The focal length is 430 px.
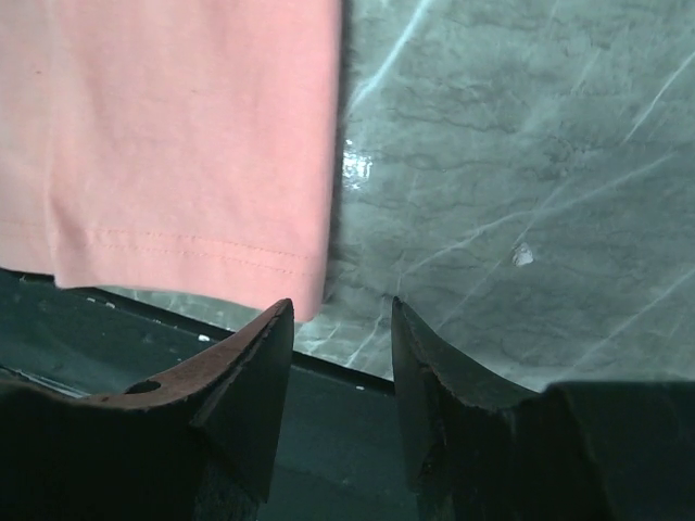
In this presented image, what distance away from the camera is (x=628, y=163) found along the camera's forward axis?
137 millimetres

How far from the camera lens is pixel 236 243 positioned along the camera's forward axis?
17.3cm

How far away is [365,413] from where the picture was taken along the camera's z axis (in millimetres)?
200

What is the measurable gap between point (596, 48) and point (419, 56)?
0.175 ft

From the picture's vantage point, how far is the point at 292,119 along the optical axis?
155 mm

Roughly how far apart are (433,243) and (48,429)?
0.139 metres

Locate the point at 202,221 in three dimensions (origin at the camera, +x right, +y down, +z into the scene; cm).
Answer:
(-6.2, -1.5, 17.3)

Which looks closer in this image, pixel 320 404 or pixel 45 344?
pixel 320 404

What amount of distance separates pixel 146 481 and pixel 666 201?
0.161 metres

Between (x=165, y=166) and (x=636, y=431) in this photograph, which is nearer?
(x=636, y=431)

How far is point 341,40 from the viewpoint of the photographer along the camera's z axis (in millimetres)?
143

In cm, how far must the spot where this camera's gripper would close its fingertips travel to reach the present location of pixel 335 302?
3.4

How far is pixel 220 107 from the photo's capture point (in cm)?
16.0

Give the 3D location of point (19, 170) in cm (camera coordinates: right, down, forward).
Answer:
(-15.4, -4.0, 19.3)

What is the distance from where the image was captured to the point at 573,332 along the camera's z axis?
164 mm

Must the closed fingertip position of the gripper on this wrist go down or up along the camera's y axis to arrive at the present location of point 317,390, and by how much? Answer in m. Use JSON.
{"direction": "down", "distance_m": 0.044}

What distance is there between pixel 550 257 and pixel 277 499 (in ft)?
0.648

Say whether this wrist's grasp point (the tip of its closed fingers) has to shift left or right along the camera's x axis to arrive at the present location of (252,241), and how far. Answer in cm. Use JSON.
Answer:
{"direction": "left", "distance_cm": 3.6}

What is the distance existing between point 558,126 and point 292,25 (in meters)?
0.095

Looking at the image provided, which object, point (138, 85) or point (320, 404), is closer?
point (138, 85)

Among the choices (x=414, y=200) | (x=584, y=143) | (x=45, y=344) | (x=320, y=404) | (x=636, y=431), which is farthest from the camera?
(x=45, y=344)

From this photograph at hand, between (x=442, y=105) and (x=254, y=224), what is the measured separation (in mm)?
83

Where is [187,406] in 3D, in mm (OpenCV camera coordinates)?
(-24, 21, 61)

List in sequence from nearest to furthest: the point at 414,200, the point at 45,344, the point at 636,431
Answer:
the point at 636,431, the point at 414,200, the point at 45,344

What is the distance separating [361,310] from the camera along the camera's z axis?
182 millimetres

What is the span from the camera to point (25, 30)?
16.8 cm

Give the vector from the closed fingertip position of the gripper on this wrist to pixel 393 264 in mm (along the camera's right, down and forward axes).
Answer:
(20, -16, 21)
